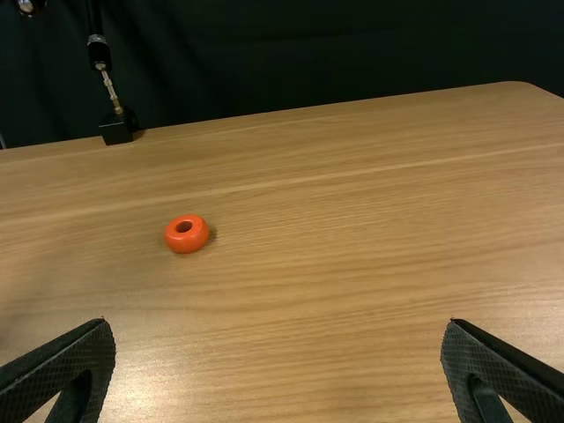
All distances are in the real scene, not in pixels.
(1) How far is point (394, 212) away from point (18, 305)? Reply in plain English.
Solution: My estimate is 36.4 centimeters.
(2) What distance separates point (422, 126) from the camera? Reply in plain English.
Solution: Its depth is about 49.2 centimeters.
(3) Depth estimate for point (226, 359), please. Reply in plain English.
Solution: 24.1 centimeters from the camera.
(4) camera to point (25, 53) distance pls
Reply in plain English.
Solution: About 61.8 centimeters from the camera.
(5) How far off is point (296, 185) from whoever took this picture? Reply in plain English.
Solution: I'd estimate 40.6 centimeters.
(6) How far off is point (394, 212) from whoever took this picture? Reply in plain English.
Solution: 34.7 centimeters or so.
